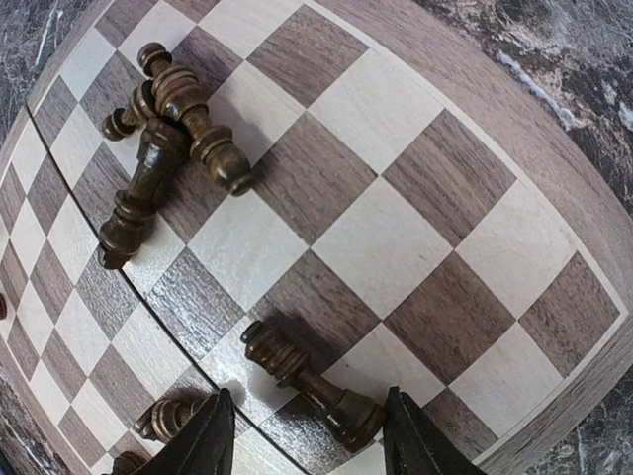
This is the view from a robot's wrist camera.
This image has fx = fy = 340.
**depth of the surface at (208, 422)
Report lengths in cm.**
7.6 centimetres

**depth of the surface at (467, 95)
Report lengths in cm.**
9.0 centimetres

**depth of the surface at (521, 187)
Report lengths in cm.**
8.7 centimetres

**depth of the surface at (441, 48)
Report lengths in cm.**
9.1 centimetres

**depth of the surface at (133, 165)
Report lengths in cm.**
11.5 centimetres

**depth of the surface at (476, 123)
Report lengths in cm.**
9.0 centimetres

